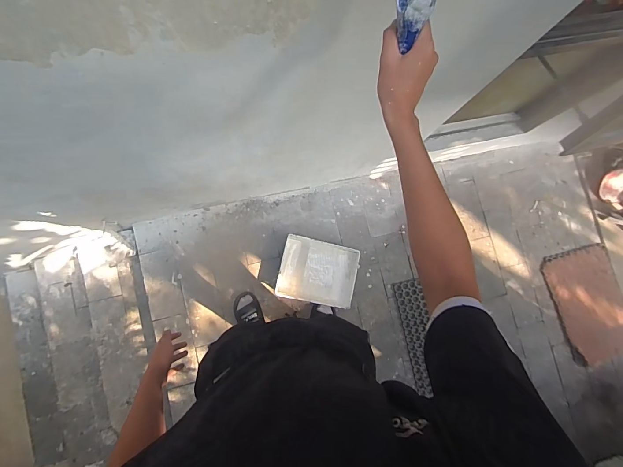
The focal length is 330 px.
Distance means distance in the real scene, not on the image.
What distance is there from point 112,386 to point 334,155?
1513 mm

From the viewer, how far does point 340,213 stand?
1631mm

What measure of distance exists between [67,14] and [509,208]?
1946 mm

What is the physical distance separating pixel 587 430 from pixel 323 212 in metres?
1.760

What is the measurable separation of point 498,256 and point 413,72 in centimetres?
158.6

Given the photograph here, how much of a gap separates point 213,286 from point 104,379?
700 millimetres

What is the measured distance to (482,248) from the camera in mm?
1747

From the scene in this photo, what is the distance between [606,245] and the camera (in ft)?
6.012

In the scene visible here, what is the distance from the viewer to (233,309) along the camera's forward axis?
1.517 metres

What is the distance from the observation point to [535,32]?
745 mm

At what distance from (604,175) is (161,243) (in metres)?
2.374

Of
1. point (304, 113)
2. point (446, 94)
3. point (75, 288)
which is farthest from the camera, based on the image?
point (75, 288)

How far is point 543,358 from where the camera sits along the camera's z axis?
174.4cm

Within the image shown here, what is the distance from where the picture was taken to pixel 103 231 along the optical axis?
1.509 metres

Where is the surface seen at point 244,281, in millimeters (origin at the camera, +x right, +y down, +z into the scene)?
(-311, 221, 1541)

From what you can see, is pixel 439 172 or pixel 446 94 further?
pixel 439 172

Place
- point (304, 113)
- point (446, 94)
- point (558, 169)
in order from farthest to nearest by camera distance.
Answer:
point (558, 169), point (304, 113), point (446, 94)

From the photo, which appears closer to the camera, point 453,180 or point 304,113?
point 304,113

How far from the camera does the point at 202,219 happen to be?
1594mm

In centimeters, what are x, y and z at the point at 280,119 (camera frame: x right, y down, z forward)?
(-14.2, -52.0, 151.8)

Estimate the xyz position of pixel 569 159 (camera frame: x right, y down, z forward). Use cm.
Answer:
(144.0, -41.2, 185.7)

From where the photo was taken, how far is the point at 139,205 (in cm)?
155.4
